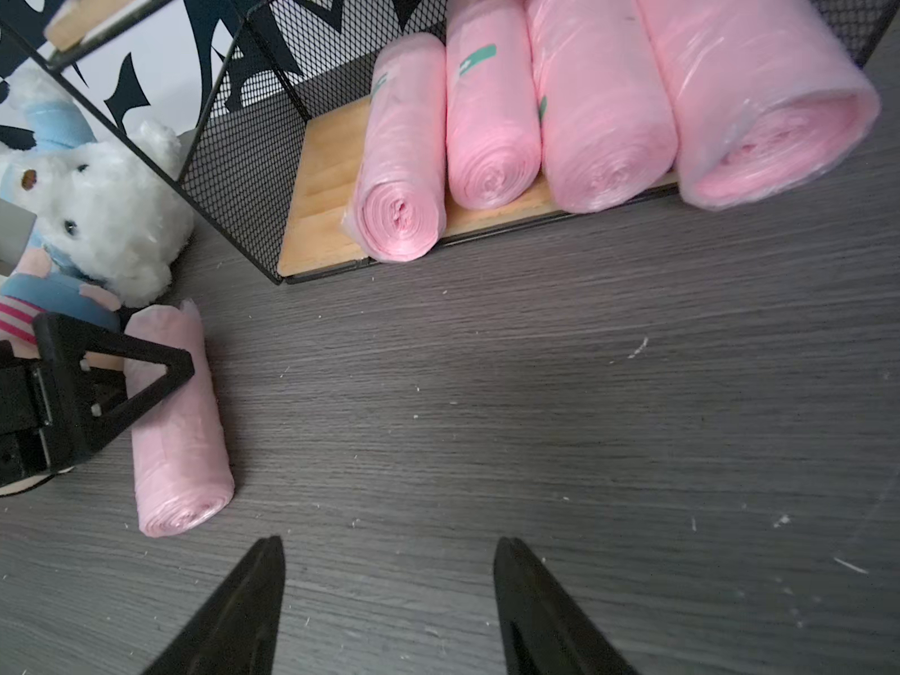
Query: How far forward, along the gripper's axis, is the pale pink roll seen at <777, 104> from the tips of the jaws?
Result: 3.4 inches
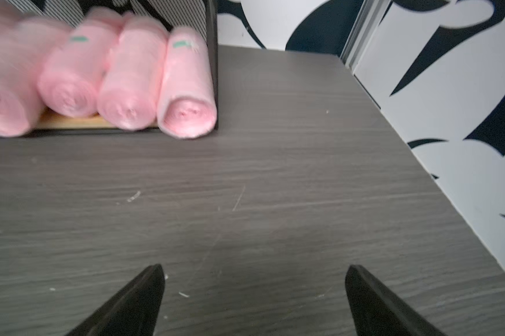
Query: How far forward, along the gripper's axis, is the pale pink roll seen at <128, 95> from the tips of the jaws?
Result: 4.5 inches
